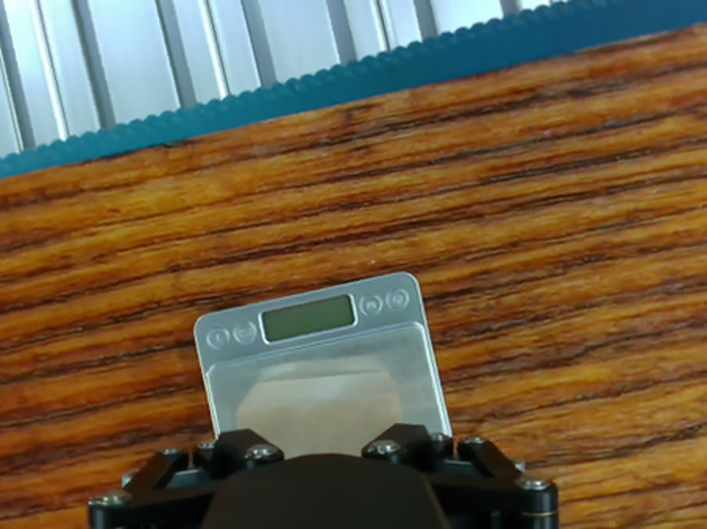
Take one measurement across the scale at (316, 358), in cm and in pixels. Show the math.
True size ≈ 10.3 cm
Edge pixels: (209, 400), (430, 352)
Size in pixels = √((430 - 209)² + (400 - 352)²) = 226 px
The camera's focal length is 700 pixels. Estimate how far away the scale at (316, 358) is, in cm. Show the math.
Depth = focal length × true size / size in pixels = 700 × 10.3 / 226 = 31.9 cm
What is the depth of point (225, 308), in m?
0.334
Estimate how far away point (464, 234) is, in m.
0.332
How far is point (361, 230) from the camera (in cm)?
33.3
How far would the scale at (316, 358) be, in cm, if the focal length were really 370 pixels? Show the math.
Depth = focal length × true size / size in pixels = 370 × 10.3 / 226 = 16.9 cm
